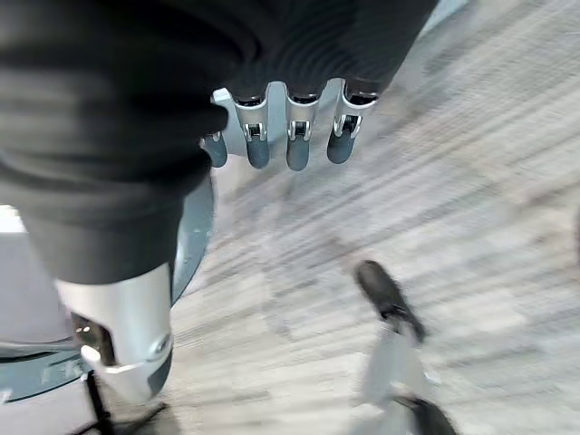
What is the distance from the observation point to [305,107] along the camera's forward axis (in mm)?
131

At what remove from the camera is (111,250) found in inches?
2.25

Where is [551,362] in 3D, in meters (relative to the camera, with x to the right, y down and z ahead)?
(0.471, 0.225, 0.483)

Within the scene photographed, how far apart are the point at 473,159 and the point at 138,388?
1.900 feet

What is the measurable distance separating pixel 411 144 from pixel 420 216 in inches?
5.29

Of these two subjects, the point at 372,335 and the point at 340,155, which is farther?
the point at 372,335

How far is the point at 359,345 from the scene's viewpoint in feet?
2.059

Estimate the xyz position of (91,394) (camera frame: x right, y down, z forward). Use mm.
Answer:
(-705, 624, 1087)

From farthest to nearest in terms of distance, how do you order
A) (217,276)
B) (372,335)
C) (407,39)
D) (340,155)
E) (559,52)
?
(217,276), (372,335), (559,52), (340,155), (407,39)

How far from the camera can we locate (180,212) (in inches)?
2.71

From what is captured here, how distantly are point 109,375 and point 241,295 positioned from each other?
70.4 centimetres

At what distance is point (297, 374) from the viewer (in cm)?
71.5

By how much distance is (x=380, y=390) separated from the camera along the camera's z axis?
312 mm

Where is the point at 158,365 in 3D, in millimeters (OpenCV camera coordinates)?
(-39, 44, 94)

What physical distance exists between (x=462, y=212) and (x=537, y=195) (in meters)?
0.106

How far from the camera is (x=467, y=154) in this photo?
1.623ft

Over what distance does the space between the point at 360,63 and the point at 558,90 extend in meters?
0.559

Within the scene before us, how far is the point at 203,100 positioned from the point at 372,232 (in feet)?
1.866

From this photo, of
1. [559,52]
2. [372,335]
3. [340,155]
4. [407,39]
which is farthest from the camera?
[372,335]

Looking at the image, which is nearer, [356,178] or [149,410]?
[356,178]

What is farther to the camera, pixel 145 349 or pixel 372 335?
pixel 372 335

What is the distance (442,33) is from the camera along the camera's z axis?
0.488 metres

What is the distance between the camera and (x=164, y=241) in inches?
2.54
